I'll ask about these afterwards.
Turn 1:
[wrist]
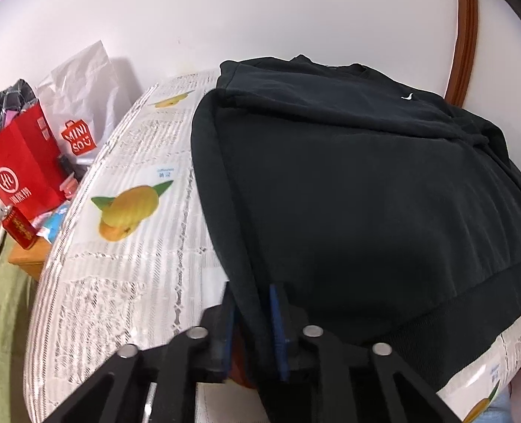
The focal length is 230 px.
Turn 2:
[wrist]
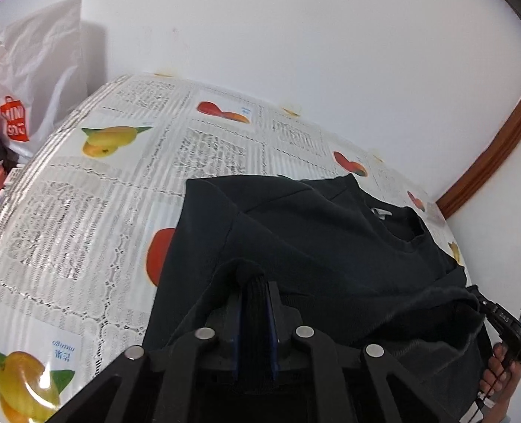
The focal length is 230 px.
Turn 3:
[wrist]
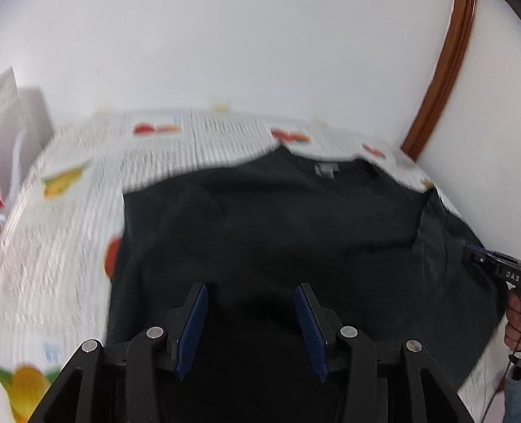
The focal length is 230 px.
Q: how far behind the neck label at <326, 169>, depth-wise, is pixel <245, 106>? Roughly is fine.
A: 13 centimetres
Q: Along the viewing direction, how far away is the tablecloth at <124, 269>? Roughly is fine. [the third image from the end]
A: 13 centimetres
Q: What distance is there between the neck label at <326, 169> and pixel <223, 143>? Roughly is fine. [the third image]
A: 15 centimetres
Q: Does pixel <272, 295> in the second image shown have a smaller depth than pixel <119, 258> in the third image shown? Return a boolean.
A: true
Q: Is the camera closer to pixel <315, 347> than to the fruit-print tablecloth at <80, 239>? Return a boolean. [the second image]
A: true
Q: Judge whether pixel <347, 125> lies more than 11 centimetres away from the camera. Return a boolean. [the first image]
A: true
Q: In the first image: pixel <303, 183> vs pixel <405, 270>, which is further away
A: pixel <303, 183>
